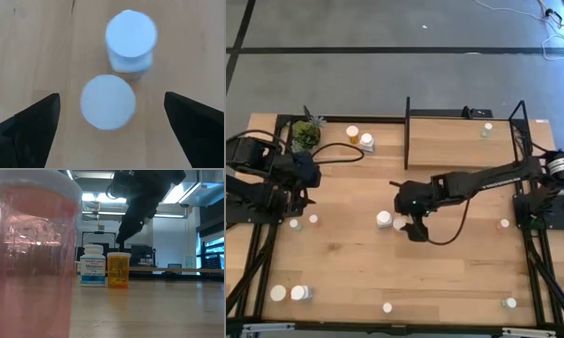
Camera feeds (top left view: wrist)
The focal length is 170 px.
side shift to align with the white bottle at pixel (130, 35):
Right 15 mm.
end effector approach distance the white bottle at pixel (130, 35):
39 mm.
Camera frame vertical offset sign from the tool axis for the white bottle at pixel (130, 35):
Up.
